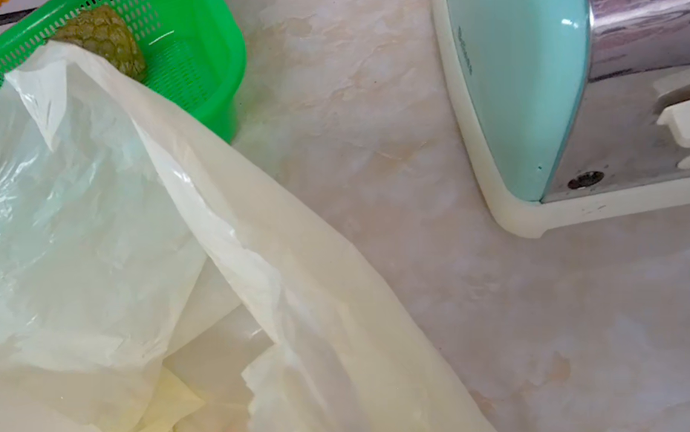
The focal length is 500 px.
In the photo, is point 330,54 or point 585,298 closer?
point 585,298

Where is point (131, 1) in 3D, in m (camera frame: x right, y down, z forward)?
(-0.250, -0.236, 0.569)

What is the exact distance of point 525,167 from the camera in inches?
15.93

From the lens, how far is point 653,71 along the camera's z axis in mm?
339

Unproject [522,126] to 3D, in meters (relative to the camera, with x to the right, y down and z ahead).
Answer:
(0.107, -0.052, 0.385)

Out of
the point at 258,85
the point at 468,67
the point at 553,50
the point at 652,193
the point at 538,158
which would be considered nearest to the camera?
the point at 553,50

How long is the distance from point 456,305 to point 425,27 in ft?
0.901

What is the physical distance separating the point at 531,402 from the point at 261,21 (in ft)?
1.507

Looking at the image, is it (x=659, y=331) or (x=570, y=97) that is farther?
(x=659, y=331)

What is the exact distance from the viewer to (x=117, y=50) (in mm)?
528

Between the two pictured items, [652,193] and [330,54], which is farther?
[330,54]

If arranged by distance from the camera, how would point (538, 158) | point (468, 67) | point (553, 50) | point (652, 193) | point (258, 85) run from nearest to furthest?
point (553, 50), point (538, 158), point (652, 193), point (468, 67), point (258, 85)

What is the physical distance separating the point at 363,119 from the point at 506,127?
15.5cm

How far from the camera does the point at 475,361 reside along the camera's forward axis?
1.363 feet

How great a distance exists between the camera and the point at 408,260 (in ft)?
1.503

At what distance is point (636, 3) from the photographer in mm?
318

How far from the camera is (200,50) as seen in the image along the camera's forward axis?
59.6 cm

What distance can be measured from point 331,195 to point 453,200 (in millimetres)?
103

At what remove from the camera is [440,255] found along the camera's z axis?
0.457 m

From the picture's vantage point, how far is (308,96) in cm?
55.2

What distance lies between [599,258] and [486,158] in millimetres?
105

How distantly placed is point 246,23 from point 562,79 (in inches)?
15.33

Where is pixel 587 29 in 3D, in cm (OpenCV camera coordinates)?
(11.7, -8.7, 32.1)
